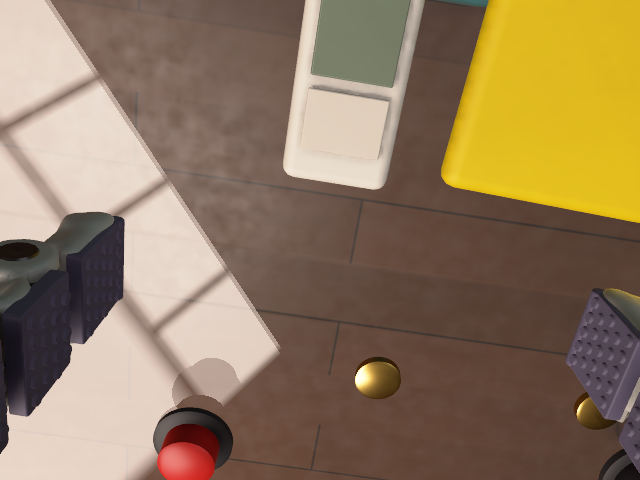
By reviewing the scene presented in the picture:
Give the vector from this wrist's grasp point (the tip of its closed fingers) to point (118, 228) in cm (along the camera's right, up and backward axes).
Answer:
(-5.7, 1.6, 1.0)

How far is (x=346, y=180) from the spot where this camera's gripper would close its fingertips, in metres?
0.158

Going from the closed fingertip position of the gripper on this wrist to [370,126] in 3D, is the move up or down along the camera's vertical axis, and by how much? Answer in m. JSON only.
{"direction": "up", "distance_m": 0.068}

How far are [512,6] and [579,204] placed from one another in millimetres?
104

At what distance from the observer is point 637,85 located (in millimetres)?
273

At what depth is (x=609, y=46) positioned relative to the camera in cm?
26.7

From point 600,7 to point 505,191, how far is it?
92mm

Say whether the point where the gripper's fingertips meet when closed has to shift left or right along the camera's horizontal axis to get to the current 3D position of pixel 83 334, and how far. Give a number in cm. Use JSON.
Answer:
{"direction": "left", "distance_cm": 6.0}

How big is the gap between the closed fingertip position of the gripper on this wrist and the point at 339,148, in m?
0.154

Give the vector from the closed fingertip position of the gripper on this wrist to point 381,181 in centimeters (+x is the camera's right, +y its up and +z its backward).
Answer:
(2.3, 4.3, -15.2)

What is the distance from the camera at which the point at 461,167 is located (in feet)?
0.956

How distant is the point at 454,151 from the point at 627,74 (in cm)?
8.5

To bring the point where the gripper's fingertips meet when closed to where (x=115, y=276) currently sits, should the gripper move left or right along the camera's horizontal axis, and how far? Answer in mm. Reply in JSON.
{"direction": "left", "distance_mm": 58}

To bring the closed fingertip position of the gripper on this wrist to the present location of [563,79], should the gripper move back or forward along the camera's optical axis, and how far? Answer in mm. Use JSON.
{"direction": "forward", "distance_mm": 124}

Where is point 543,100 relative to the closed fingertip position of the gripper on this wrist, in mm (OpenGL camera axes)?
(97, 79, -128)

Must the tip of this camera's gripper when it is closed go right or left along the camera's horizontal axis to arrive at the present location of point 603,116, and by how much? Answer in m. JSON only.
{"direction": "right", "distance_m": 0.127}

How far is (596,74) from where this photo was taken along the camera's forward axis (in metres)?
0.272

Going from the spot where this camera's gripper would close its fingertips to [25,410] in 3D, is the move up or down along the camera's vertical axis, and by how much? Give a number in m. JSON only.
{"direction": "down", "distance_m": 0.018}

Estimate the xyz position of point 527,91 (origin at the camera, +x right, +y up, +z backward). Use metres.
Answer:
(0.098, 0.070, -0.276)

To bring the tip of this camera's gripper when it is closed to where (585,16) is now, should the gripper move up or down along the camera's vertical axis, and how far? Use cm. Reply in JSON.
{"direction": "up", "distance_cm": 11.3}
